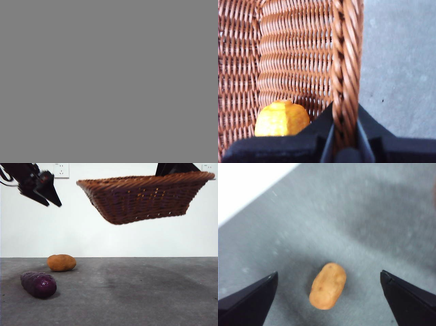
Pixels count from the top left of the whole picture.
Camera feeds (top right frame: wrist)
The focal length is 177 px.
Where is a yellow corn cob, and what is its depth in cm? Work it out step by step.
Location: (281, 119)
Edge pixels: (257, 118), (309, 118)
Span in the image = 309 - 257 = 52 px
Physical span ≈ 4.4 cm
Distance from the camera = focal length × physical span / span in the image = 177 × 4.4 / 52 = 15.0 cm
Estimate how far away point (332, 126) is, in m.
0.089
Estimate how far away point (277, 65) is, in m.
0.209
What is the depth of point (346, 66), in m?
0.092
